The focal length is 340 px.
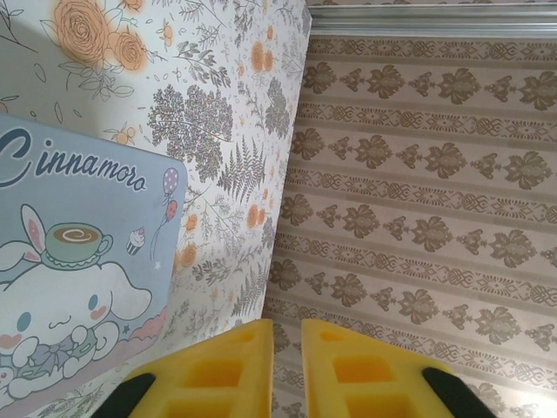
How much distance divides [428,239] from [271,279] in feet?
1.074

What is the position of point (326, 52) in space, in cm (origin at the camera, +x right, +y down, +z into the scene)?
(9.6, -33.1, 71.3)

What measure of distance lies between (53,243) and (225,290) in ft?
1.232

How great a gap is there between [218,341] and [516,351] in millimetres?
709

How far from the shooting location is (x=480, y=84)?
621 millimetres

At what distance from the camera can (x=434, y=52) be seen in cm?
64.7

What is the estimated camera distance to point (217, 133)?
0.405 m

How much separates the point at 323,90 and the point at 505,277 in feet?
1.639

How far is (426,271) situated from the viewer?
643 mm

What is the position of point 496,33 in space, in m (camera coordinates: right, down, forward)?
(0.390, -0.319, 0.608)

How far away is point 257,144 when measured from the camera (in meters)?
0.524

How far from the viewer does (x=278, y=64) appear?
548mm

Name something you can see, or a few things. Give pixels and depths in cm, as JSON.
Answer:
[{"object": "pale blue cartoon-printed tin", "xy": [79, 236], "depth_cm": 15.9}, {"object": "patterned wall", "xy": [418, 219], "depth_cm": 64.9}]

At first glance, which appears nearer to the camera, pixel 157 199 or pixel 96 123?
pixel 157 199

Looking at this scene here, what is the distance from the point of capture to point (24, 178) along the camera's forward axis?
13.0 centimetres

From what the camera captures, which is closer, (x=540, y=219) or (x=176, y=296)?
(x=176, y=296)

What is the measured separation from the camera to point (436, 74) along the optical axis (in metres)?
0.645

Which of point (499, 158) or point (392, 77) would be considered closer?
point (499, 158)
